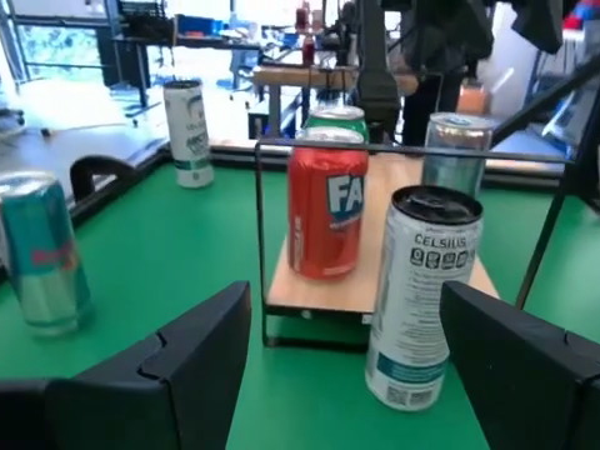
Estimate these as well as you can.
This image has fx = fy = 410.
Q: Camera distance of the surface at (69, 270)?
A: about 0.332m
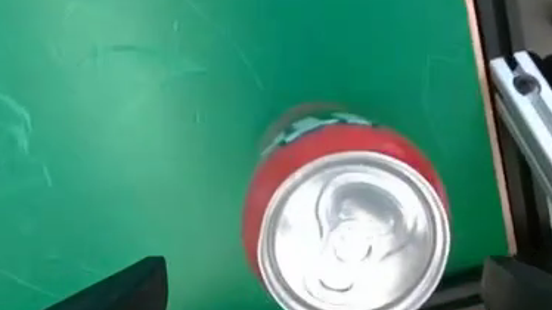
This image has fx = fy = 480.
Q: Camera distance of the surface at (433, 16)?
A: about 0.266m
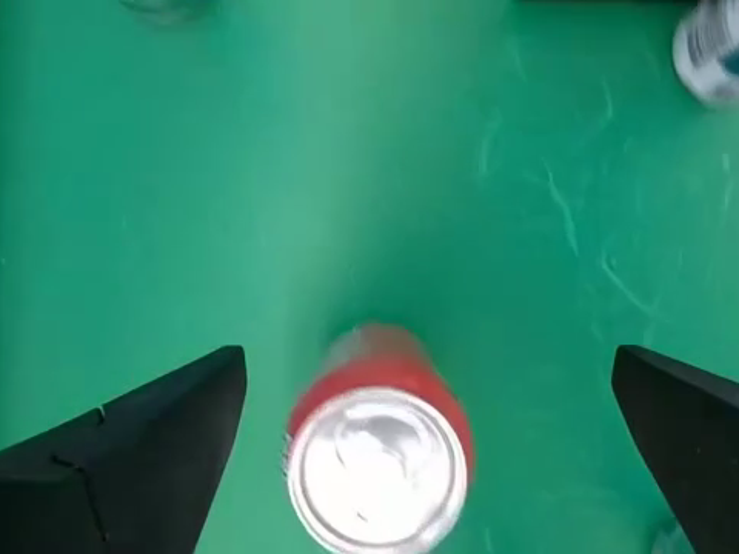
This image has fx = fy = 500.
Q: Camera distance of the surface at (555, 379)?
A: about 0.265m
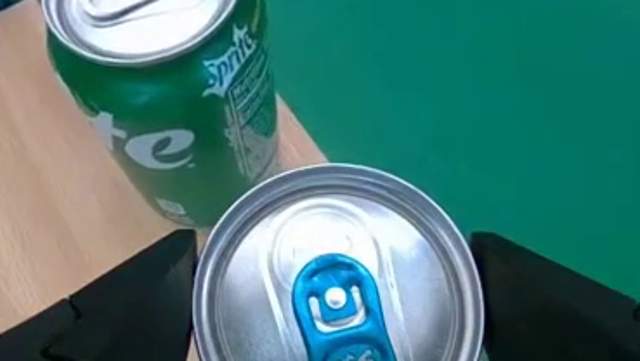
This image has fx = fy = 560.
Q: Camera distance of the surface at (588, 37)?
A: about 0.330m
